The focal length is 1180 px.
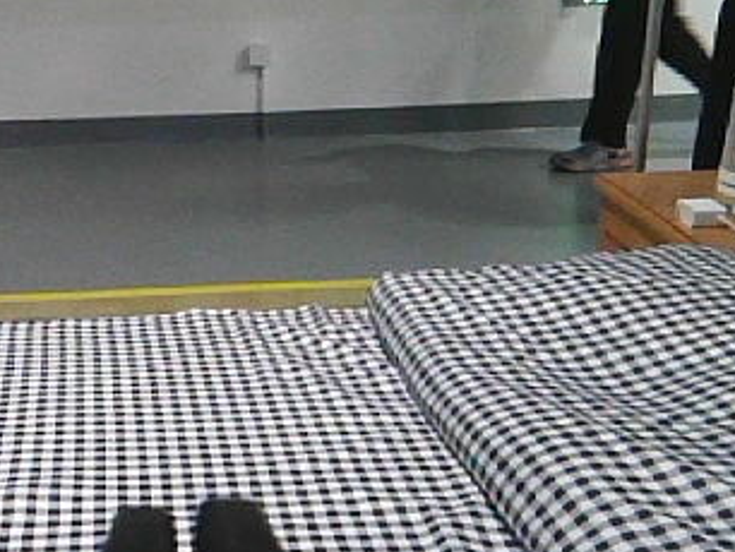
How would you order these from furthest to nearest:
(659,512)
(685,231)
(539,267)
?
(685,231), (539,267), (659,512)

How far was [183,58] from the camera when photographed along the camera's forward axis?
15.450ft

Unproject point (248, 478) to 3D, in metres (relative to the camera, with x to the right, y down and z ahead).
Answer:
(-0.111, 0.192, 1.115)

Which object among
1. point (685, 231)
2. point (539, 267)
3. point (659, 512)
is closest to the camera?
point (659, 512)

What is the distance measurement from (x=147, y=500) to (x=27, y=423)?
21.3 cm

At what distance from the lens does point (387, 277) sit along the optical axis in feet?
4.992

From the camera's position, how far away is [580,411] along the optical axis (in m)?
1.139

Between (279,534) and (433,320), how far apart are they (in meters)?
0.426

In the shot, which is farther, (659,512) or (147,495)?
(147,495)

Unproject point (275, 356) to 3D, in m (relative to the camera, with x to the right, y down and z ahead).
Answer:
(-0.108, 0.095, 1.399)

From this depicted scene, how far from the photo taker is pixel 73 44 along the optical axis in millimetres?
4605

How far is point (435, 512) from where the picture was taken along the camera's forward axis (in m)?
1.070

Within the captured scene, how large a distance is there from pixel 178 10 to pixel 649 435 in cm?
386.9

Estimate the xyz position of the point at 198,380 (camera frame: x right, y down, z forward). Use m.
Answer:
(-0.190, 0.119, 1.330)

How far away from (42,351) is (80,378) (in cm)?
9.7

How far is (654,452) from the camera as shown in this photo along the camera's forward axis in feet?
3.441

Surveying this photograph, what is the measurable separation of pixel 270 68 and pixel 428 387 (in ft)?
12.059

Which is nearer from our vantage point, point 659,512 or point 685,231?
point 659,512

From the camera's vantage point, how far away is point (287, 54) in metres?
4.780

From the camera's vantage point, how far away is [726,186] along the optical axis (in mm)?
2123

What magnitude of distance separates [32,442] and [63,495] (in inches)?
4.74

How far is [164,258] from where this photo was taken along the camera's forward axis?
3.373 meters
